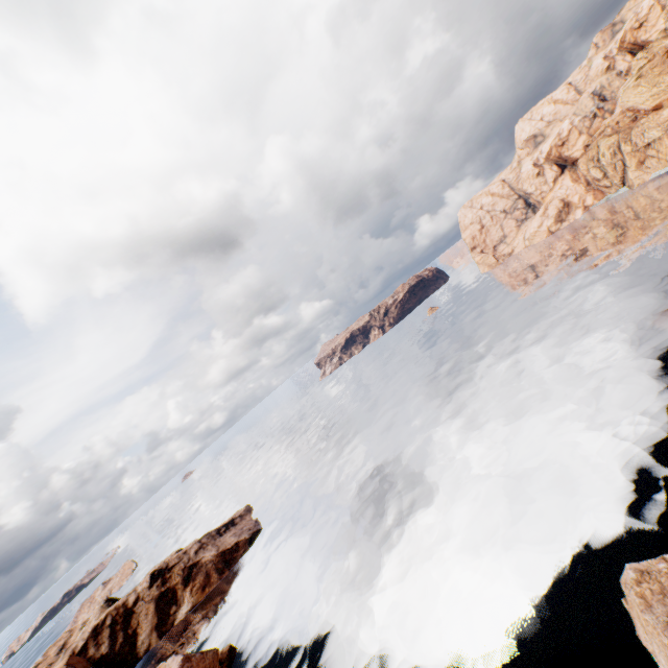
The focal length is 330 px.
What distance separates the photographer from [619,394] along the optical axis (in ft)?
117

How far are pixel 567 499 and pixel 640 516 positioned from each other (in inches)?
219

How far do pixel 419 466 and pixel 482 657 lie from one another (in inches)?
1068

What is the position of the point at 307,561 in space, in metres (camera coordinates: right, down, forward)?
(-4.02, 34.28, 50.44)

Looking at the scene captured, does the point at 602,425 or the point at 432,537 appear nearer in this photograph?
the point at 602,425

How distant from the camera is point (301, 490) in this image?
252ft

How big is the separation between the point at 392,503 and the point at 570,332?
1515 inches

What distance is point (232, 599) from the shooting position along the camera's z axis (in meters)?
56.3

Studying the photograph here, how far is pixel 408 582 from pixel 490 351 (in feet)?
156

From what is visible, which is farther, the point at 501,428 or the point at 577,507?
the point at 501,428

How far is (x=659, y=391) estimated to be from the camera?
32562 mm

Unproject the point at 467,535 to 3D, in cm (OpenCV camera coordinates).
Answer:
(1357, 2060, 3406)

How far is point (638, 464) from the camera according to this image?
28.0 metres

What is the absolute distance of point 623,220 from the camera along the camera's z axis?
7831 centimetres

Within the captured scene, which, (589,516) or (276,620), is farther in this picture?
(276,620)

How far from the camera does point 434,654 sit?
26578mm

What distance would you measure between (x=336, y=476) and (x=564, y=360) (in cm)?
4664

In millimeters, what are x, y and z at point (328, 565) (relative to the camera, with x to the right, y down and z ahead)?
(-790, 31797, 45938)

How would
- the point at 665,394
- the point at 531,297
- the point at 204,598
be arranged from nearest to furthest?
the point at 665,394, the point at 204,598, the point at 531,297

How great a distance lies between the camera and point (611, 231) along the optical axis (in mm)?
78250

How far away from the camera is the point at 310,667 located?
1331 inches

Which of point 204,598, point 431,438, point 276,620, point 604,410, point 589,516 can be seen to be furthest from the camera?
point 204,598

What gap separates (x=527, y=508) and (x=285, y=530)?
4786 cm
